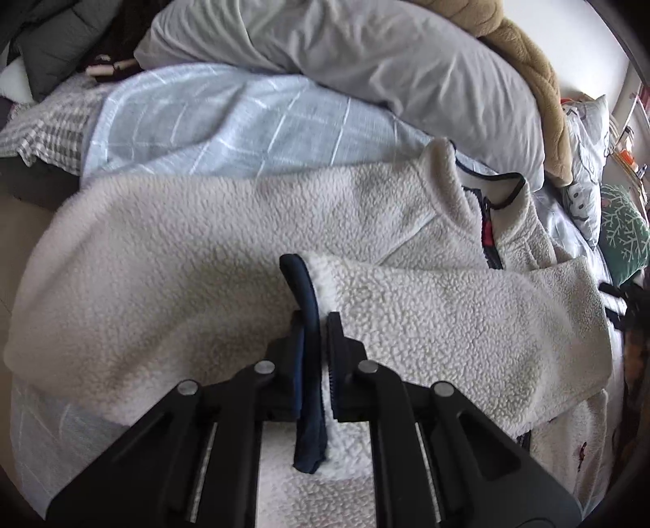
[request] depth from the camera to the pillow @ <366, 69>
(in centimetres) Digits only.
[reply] 26.8
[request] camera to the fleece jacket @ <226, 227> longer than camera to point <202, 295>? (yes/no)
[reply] yes
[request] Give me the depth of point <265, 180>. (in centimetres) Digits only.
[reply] 21.9
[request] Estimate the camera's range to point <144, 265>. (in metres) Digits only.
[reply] 0.147
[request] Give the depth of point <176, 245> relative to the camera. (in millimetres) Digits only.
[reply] 161
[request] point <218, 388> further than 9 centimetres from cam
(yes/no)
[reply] no
